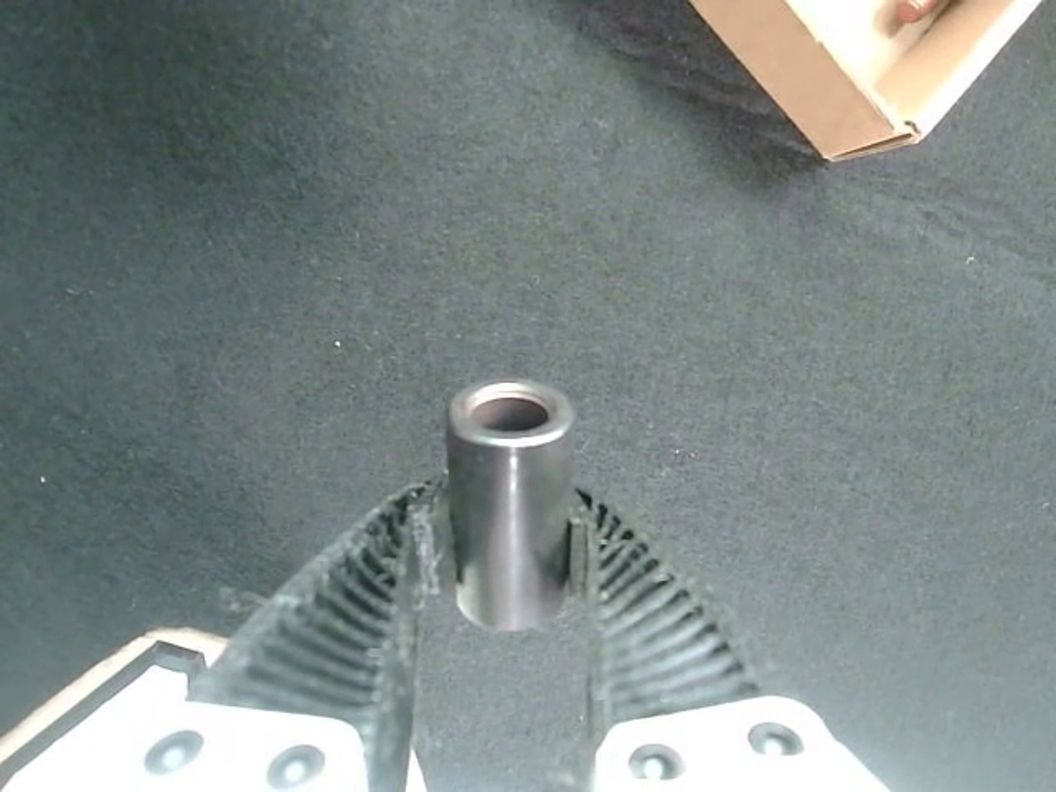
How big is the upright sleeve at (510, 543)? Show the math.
Physical size ≈ 4.2 cm
Edge pixels: (510, 381), (510, 631)
Size in the image = 631 - 381 = 250 px
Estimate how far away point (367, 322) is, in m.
0.220
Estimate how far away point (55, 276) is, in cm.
20.2
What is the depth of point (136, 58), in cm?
20.1
